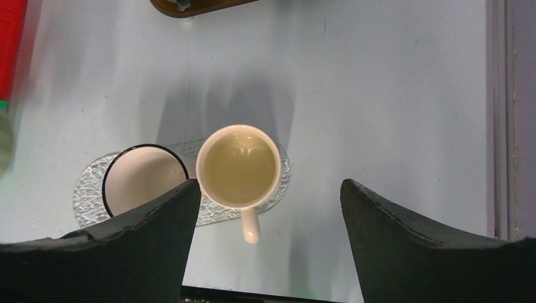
Looking at the image, is the cream mug seen at (239, 157) situated on the gripper's left or right?
Left

How much more must the gripper move forward for its fingers to be level with the cream mug seen at (239, 157) in centimeters?
14.5 centimetres

